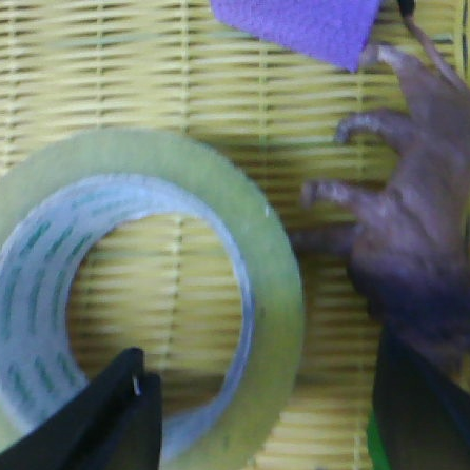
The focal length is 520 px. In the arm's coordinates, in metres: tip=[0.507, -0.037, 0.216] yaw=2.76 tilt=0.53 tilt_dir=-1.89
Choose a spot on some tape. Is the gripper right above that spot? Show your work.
Tape: at (10, 371)
Going straight down, the gripper lands at: (270, 372)
Gap right in the picture ≈ -0.080 m
Gap up in the picture ≈ 0.001 m
Picture right, in the arm's axes = (cos(yaw), sin(yaw)) = (cos(2.76), sin(2.76)) = (-0.928, 0.372)
Picture up, in the arm's axes = (-sin(yaw), cos(yaw)) = (-0.372, -0.928)
Move = gap right * picture right + gap up * picture up = -0.080 * (-0.928, 0.372) + 0.001 * (-0.372, -0.928) = (0.074, -0.031) m
Goal = tip + move = (0.507, -0.037) + (0.074, -0.031) = (0.581, -0.068) m
Distance to move = sqrt(0.074^2 + (-0.031)^2) = 0.080 m
Lined up (within 0.02 m)? 0.080 >= 0.02, so no
